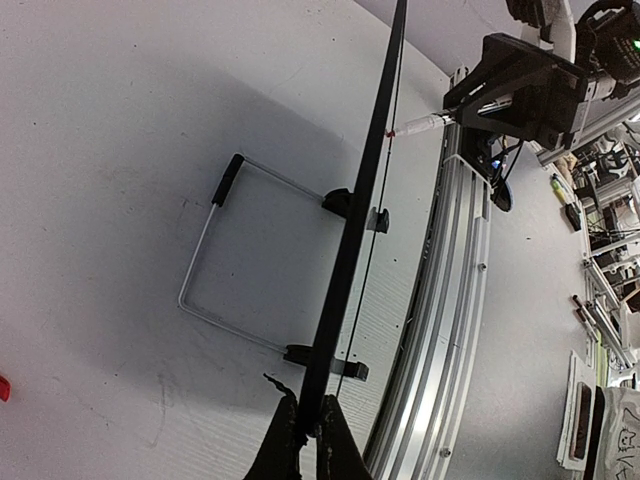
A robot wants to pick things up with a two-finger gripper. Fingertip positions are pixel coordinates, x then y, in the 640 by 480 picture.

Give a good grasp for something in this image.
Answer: [[212, 172], [244, 187]]

